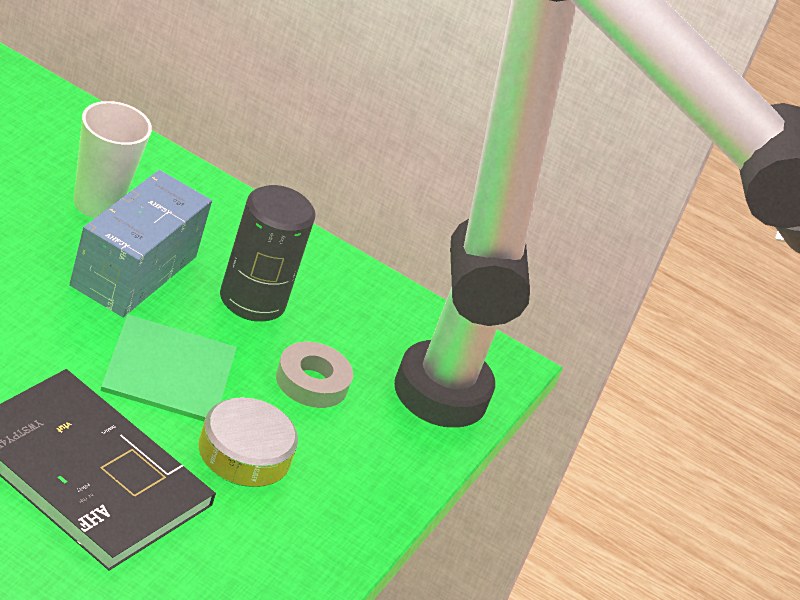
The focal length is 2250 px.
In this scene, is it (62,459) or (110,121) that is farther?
(110,121)

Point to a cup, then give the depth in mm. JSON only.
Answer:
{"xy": [108, 154], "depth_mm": 2145}

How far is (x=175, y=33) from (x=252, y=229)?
512 mm

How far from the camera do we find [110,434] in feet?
6.423

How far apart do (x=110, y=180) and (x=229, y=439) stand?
338 millimetres

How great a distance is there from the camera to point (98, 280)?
2096mm

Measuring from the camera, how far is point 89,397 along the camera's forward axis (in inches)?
78.17

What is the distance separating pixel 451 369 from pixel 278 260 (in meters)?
0.191

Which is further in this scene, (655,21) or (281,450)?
(281,450)

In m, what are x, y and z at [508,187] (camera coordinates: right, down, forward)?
(0.094, -0.098, 1.954)

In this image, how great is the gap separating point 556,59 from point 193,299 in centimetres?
47.4

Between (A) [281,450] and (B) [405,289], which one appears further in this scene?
(B) [405,289]

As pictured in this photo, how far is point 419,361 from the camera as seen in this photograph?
2120 millimetres

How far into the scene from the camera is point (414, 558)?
8.965ft

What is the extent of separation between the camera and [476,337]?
2.063 metres

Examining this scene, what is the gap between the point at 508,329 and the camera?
250.1 cm

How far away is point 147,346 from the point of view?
207.5 cm

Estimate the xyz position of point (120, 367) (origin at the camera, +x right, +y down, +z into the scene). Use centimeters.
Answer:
(-25.4, 6.1, 204.3)
